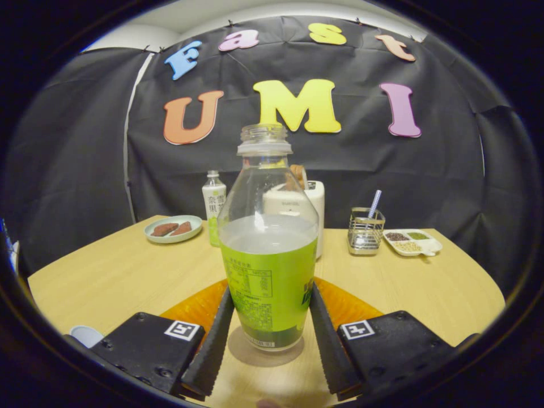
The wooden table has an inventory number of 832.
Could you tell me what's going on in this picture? A gripper is holding a clear item with a green label over a light wooden table, with a few other items behind it and colourful letters on a black backdrop.
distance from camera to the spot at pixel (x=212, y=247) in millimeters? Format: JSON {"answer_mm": 440}
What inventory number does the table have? The table's inventory number is 832.
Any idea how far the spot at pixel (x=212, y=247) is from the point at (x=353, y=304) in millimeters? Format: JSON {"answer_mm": 409}
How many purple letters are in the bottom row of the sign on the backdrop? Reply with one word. One
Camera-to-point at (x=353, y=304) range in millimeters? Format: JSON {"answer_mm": 90}
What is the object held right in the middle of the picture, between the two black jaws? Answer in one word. Bottle
